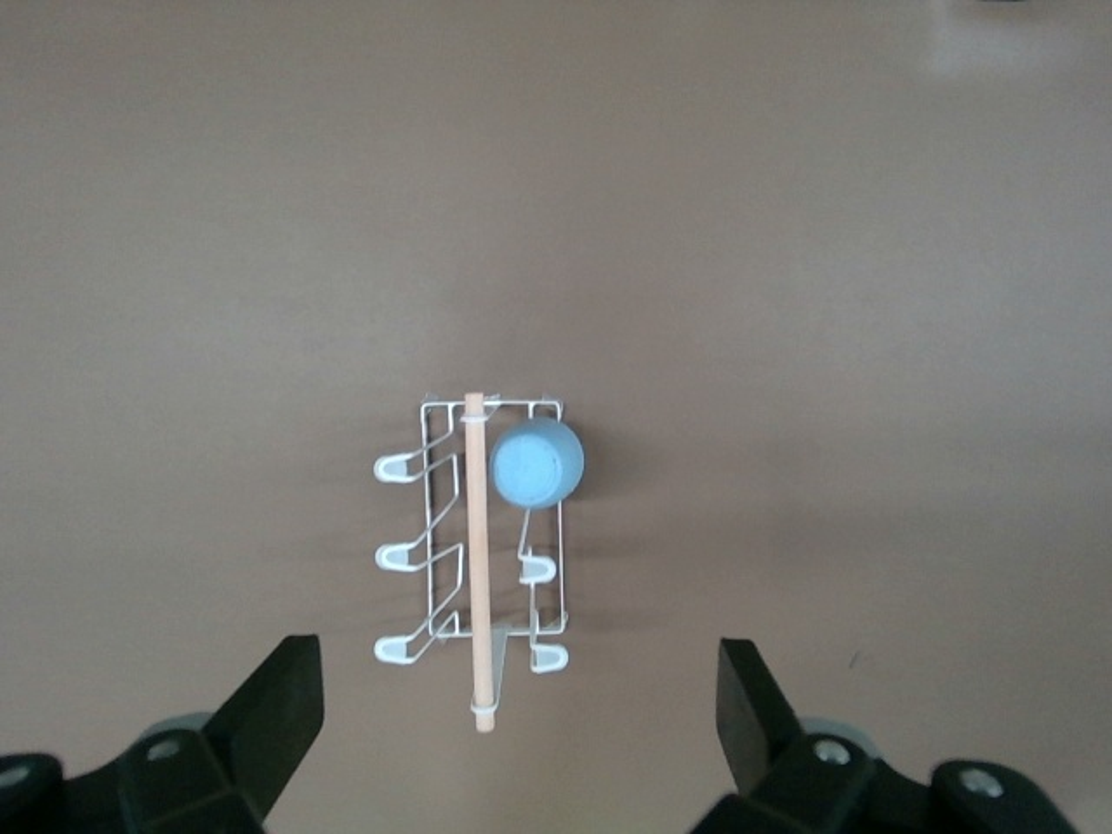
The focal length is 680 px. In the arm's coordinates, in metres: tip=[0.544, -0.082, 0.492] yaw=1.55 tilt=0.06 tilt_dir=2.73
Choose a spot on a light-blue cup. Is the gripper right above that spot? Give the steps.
Light-blue cup: pixel (539, 452)
Where the gripper would land: (539, 492)
Error right in the image ≈ 0.001 m
Error up in the image ≈ 0.030 m
Image right, in the arm's axes = (cos(yaw), sin(yaw)) = (cos(1.55), sin(1.55)) = (0.021, 1.000)
Image up, in the arm's axes = (-sin(yaw), cos(yaw)) = (-1.000, 0.021)
Move = error right · image right + error up · image up = 0.001 · (0.021, 1.000) + 0.030 · (-1.000, 0.021) = (-0.030, 0.002) m
New position = tip + move = (0.544, -0.082) + (-0.030, 0.002) = (0.514, -0.080) m
Length of the move = √((-0.030)² + 0.002²) = 0.030 m
Lined up (within 0.02 m)? 0.030 ≥ 0.02, so no
